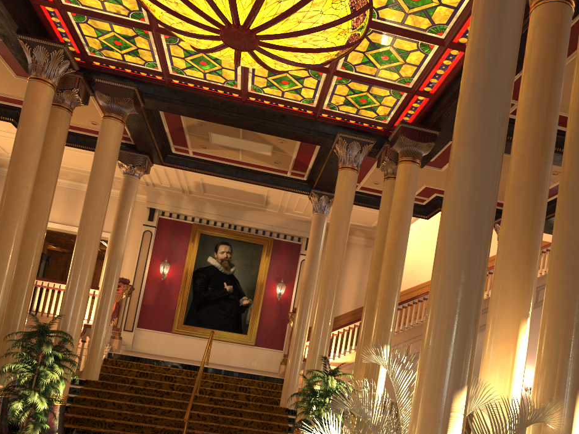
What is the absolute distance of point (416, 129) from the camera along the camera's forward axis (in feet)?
28.3

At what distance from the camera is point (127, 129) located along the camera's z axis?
1109 centimetres

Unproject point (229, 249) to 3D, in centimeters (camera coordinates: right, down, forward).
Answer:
(-186, 105, 1704)

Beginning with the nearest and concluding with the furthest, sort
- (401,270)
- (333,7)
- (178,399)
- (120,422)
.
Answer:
(333,7) → (401,270) → (120,422) → (178,399)

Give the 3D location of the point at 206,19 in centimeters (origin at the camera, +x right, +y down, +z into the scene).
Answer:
(-94, -217, 661)

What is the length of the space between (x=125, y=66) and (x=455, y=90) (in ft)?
16.9

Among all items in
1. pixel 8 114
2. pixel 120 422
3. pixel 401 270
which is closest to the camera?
pixel 401 270

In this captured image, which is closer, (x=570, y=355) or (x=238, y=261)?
(x=570, y=355)

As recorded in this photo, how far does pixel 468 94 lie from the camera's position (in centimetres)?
368

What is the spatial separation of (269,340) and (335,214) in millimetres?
8327

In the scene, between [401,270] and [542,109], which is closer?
[542,109]

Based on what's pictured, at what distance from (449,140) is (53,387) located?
23.0 feet

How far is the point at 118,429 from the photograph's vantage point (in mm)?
9805

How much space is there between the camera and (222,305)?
54.4 ft

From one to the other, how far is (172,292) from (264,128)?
8319 millimetres

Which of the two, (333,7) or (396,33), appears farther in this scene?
(396,33)

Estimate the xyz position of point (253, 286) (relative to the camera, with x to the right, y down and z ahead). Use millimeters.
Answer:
(-1101, 2186, 16823)

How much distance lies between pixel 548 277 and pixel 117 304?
10.9 m

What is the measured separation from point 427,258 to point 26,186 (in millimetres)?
13015

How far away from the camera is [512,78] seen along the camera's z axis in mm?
3697

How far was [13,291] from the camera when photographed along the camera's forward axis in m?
8.38

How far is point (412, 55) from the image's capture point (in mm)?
7493

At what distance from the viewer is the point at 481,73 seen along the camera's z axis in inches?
144
